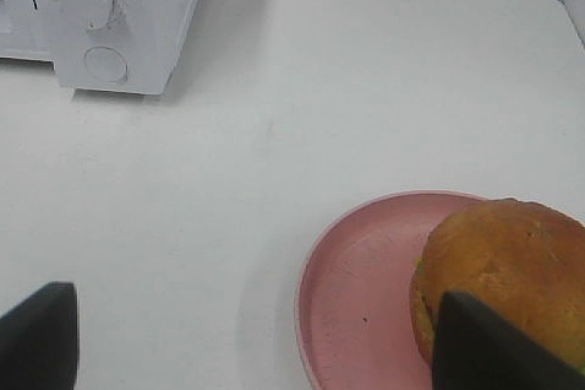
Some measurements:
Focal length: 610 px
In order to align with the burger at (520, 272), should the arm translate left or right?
From what I can see, right.
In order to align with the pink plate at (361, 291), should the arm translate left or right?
From what I can see, right.
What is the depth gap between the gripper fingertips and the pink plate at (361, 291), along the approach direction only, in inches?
That'd be 9.7 inches.
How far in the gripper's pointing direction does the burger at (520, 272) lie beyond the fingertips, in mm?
Something like 159 millimetres.
